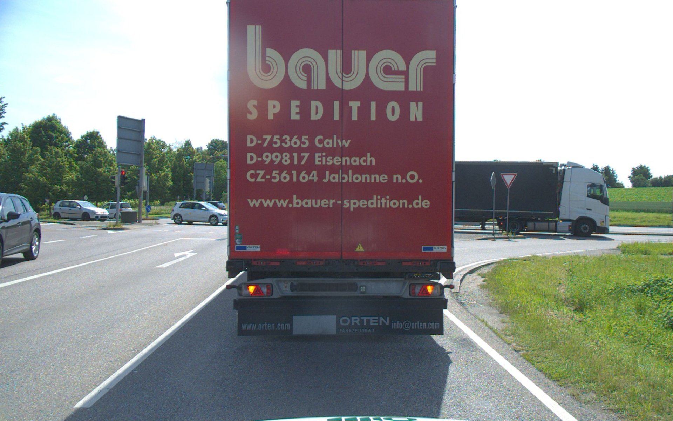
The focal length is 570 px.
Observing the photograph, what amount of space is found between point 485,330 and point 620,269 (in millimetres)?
8962

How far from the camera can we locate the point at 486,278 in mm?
12239

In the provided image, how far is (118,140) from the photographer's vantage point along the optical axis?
1349 inches

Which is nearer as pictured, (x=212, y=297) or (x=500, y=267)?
(x=212, y=297)

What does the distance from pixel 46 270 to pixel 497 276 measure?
10210 millimetres

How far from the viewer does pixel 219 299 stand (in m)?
9.11

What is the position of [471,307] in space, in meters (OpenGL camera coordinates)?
(2.09, -1.55, -9.16)

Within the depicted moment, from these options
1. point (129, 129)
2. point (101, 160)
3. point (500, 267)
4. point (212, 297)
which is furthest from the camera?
point (101, 160)

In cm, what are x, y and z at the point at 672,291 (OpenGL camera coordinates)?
(617, -149, -1056)

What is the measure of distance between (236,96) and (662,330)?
6.66 meters

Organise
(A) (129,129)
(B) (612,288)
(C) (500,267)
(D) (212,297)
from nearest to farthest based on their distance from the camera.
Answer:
(D) (212,297), (B) (612,288), (C) (500,267), (A) (129,129)

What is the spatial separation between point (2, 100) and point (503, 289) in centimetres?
3054

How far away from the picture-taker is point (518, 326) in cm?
757

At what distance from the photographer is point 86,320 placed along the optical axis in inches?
294

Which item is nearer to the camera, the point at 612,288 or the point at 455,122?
the point at 455,122

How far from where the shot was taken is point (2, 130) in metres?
31.2

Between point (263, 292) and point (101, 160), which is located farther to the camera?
point (101, 160)

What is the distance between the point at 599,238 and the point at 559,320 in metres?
24.0

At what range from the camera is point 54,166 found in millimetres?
72961

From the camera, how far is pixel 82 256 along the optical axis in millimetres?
15898

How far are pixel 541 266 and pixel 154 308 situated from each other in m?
11.1

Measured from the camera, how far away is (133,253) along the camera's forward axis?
16988 millimetres

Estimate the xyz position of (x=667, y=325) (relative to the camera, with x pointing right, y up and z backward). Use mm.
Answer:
(4960, -1712, -8630)
